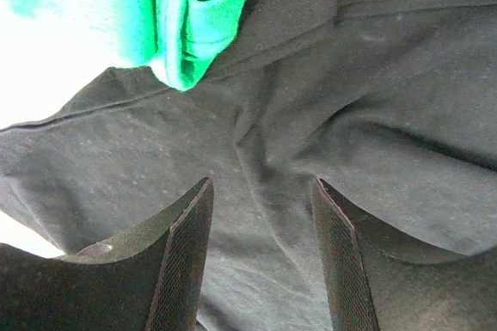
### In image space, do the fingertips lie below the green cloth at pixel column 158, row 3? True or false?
True.

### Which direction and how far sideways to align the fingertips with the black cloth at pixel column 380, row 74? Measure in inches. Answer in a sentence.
My estimate is 2.0 inches to the right.

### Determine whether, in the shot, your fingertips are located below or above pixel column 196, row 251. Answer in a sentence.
The fingertips appear above pixel column 196, row 251 in the shot.

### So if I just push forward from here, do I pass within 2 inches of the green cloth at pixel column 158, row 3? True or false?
False.

